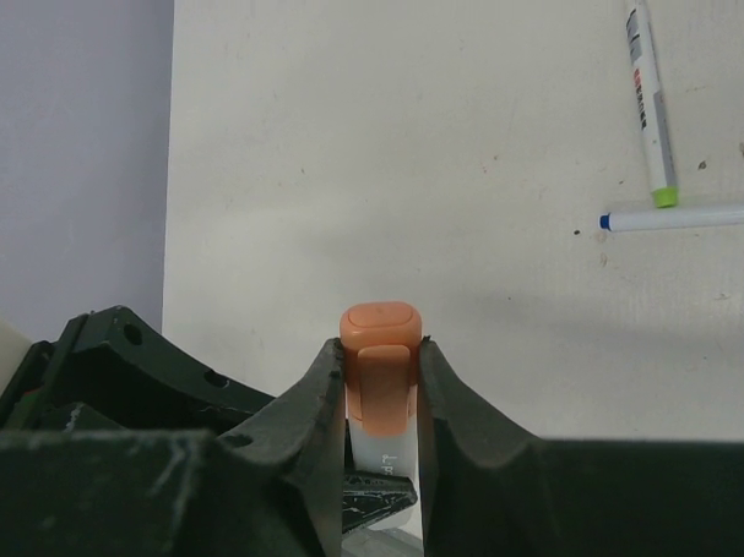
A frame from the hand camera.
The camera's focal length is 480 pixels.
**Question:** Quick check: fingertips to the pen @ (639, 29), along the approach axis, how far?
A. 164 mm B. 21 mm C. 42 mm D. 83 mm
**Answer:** A.

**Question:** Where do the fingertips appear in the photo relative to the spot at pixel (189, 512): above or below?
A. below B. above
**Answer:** B.

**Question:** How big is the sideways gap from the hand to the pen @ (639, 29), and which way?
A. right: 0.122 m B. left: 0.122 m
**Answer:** A.

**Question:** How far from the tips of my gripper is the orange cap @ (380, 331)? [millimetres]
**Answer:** 16 mm

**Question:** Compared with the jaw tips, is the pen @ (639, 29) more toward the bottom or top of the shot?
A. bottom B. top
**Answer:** B.

